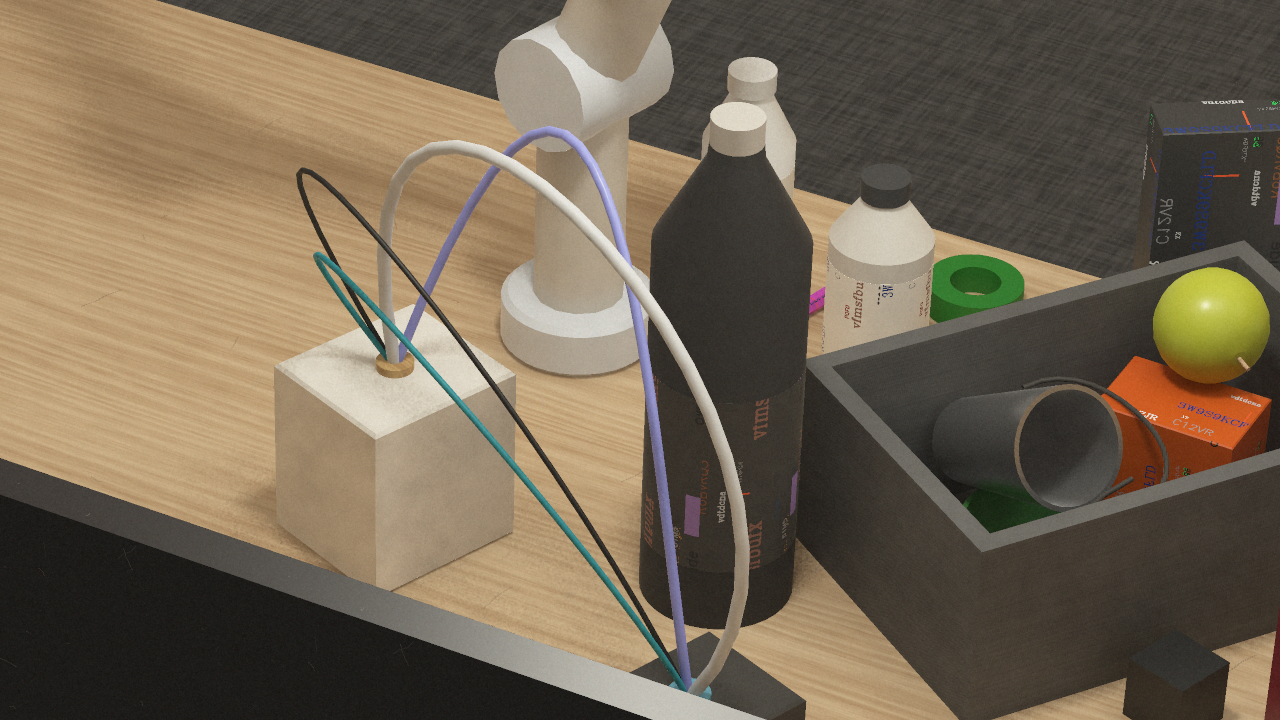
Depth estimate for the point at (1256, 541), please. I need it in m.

2.55

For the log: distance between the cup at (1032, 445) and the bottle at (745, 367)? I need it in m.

0.23

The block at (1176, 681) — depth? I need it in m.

2.49

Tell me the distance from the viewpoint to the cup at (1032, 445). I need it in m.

2.64

